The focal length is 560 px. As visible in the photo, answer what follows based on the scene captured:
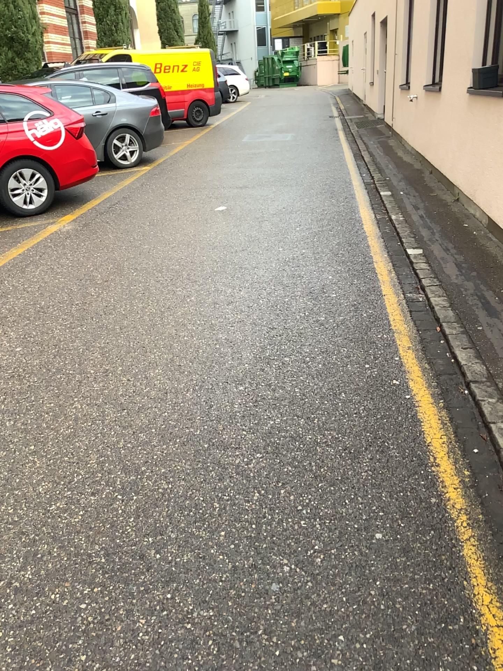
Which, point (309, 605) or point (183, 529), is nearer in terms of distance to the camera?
point (309, 605)

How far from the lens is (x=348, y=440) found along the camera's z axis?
2.44m

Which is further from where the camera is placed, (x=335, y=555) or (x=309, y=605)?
(x=335, y=555)

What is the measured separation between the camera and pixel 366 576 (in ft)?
5.86

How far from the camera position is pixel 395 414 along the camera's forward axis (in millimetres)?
2596

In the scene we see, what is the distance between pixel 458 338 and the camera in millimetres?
3213

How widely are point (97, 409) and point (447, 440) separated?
1635 mm

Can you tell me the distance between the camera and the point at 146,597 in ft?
5.71

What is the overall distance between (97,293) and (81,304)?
0.20 metres

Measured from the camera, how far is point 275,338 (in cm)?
336

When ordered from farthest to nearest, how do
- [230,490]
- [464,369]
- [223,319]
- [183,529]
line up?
[223,319] → [464,369] → [230,490] → [183,529]

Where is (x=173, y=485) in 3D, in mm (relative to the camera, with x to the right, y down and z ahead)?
(-308, 622, 2211)

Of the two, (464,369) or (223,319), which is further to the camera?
(223,319)

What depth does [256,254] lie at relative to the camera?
15.8 ft

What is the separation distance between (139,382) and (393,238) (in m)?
2.96

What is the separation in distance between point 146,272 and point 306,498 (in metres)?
2.80

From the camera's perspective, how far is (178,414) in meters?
2.66

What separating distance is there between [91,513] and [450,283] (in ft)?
9.54

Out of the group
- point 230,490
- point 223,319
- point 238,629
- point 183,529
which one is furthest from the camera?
point 223,319

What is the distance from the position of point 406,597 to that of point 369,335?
1.83m

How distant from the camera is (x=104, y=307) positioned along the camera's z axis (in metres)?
3.88

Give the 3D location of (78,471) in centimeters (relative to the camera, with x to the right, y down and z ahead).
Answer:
(-71, 59, 230)

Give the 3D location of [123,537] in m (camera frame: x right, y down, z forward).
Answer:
(-0.45, 0.74, 1.97)
